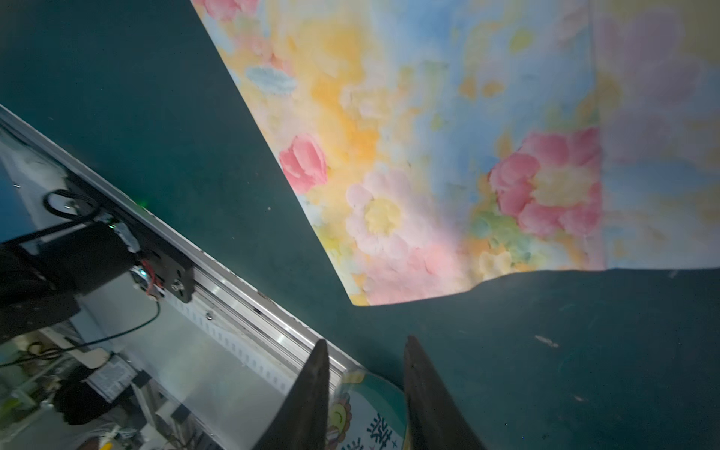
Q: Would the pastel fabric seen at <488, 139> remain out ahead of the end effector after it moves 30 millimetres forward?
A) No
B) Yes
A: B
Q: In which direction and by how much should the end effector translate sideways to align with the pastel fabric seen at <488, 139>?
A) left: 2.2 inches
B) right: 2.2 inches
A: B
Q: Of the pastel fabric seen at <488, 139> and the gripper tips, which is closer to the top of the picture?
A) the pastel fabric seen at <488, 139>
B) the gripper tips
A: A
